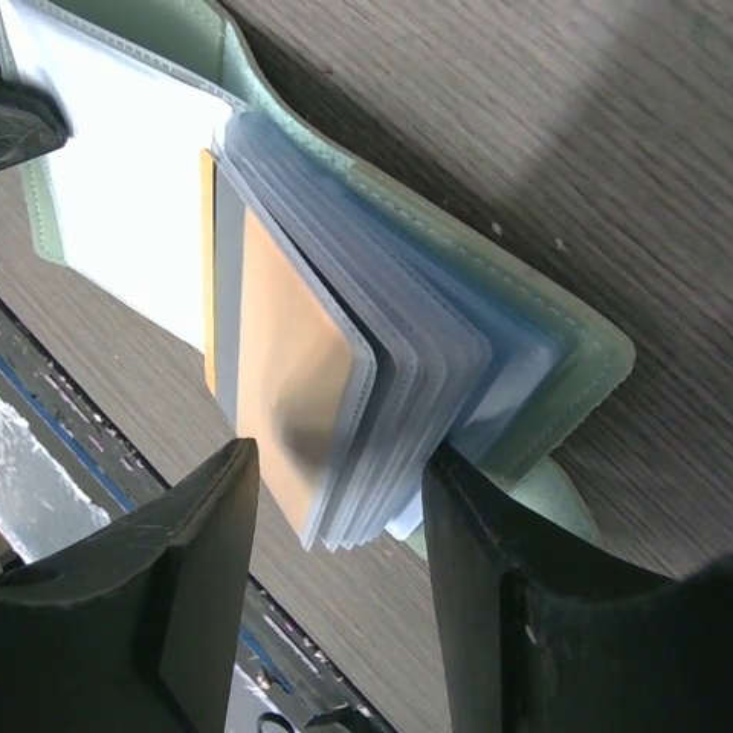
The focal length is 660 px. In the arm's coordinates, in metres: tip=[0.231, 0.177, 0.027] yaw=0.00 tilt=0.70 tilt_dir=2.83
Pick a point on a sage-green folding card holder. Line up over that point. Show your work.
Sage-green folding card holder: pixel (179, 34)
Going straight down, the gripper lands at: (336, 454)
Error right in the picture ≈ -0.052 m
Error up in the picture ≈ 0.078 m
Picture right, in the arm's axes = (cos(yaw), sin(yaw)) = (cos(0.00), sin(0.00)) = (1.000, 0.000)
Picture up, in the arm's axes = (-sin(yaw), cos(yaw)) = (0.000, 1.000)
Move = error right × picture right + error up × picture up = -0.052 × (1.000, 0.000) + 0.078 × (0.000, 1.000) = (-0.052, 0.078) m
Goal = tip + move = (0.231, 0.177) + (-0.052, 0.078) = (0.179, 0.255) m
Length of the move = √((-0.052)² + 0.078²) = 0.094 m
Lined up before moving (within 0.02 m)? 0.094 ≥ 0.02, so no
